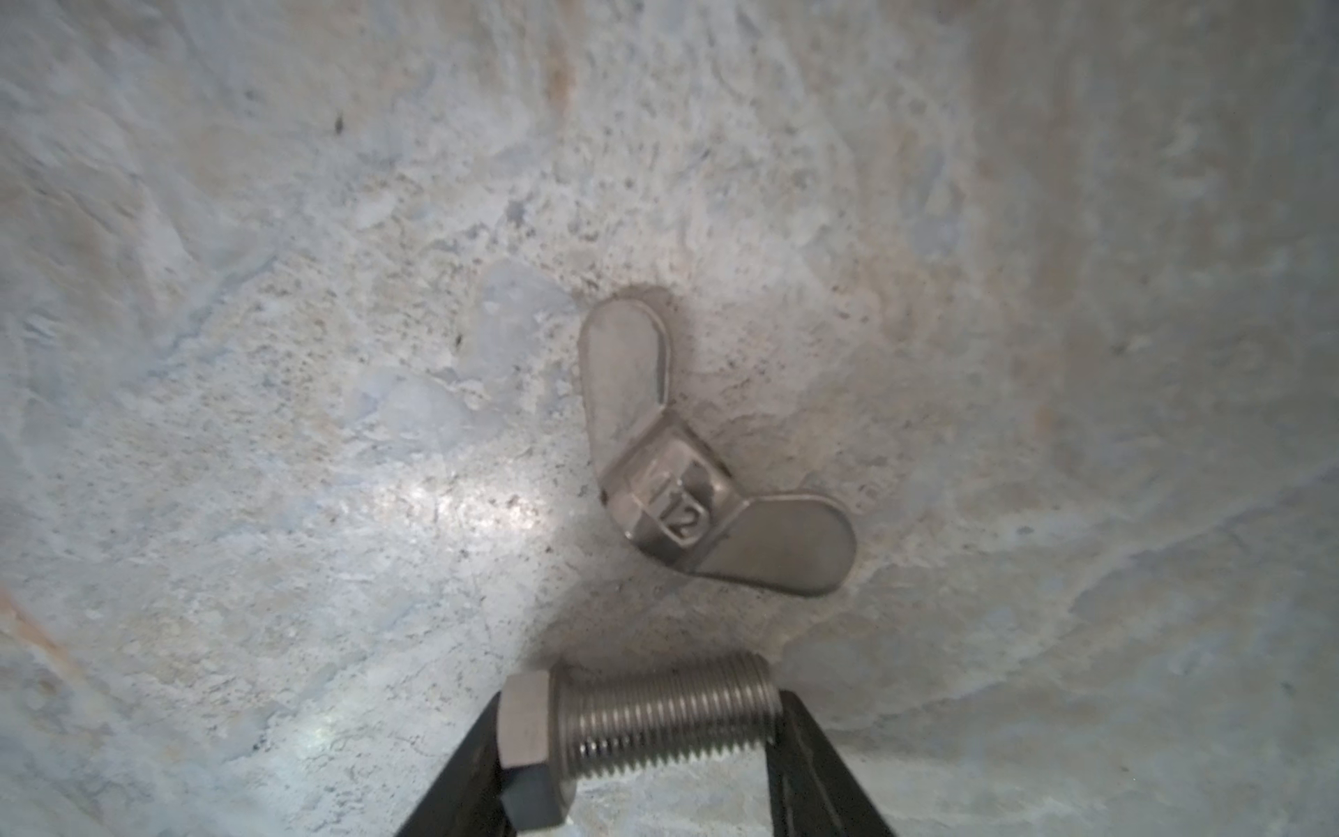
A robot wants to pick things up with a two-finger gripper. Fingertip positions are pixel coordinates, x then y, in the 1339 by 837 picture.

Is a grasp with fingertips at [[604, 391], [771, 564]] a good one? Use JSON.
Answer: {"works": false, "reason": "too_narrow"}

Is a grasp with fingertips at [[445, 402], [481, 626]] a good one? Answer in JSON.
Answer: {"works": false, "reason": "misses"}

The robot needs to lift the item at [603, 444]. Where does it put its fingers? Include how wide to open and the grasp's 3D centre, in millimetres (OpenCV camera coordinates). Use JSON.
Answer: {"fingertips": [[612, 563], [780, 387]], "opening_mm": 42, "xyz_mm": [8, 6, 82]}

